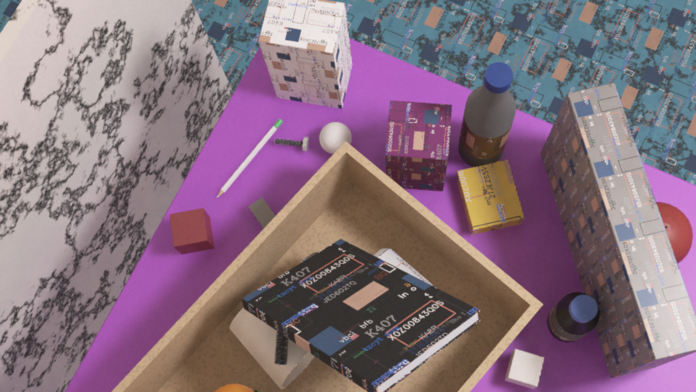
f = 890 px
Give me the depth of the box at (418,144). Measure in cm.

~106.0 cm

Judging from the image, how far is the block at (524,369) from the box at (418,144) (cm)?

~29.8 cm

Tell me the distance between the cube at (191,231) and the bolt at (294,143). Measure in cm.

~18.2 cm

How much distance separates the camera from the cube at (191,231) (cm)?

~113.2 cm

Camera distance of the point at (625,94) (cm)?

~217.0 cm

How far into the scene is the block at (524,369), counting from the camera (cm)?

~106.7 cm

